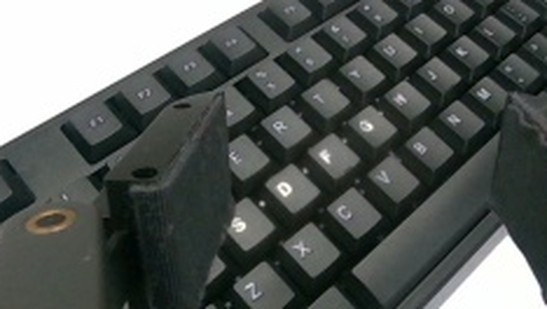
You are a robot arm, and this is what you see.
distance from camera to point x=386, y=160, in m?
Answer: 0.169
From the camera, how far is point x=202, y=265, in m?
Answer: 0.097
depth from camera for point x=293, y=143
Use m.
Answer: 0.170
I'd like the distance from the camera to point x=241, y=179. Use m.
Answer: 0.163
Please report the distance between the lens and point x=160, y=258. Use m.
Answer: 0.082
